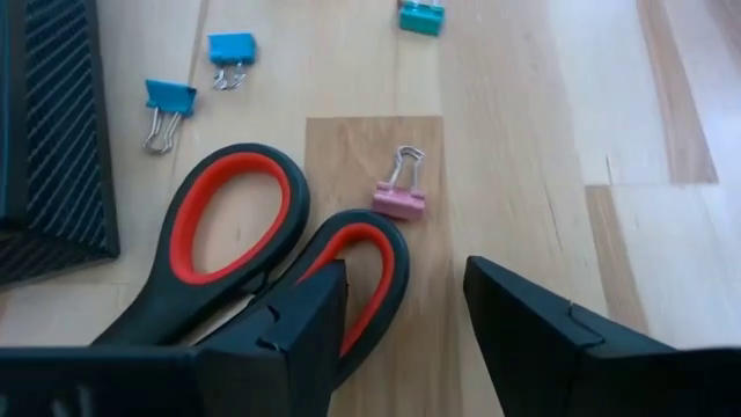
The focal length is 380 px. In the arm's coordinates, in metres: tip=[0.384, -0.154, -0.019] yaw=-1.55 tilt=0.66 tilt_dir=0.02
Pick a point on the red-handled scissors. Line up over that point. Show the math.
Red-handled scissors: at (249, 248)
Where the gripper would land: (407, 276)
Gap right in the image ≈ -0.048 m
Gap up in the image ≈ 0.010 m
Image right, in the arm's axes = (cos(yaw), sin(yaw)) = (cos(-1.55), sin(-1.55)) = (0.021, -1.000)
Image up, in the arm's axes = (-sin(yaw), cos(yaw)) = (1.000, 0.021)
Move = gap right × image right + gap up × image up = -0.048 × (0.021, -1.000) + 0.010 × (1.000, 0.021) = (0.009, 0.048) m
Target = tip + move = (0.384, -0.154) + (0.009, 0.048) = (0.393, -0.106) m
Distance to move = √(0.009² + 0.048²) = 0.049 m
Lined up already (within 0.02 m)? 0.049 ≥ 0.02, so no
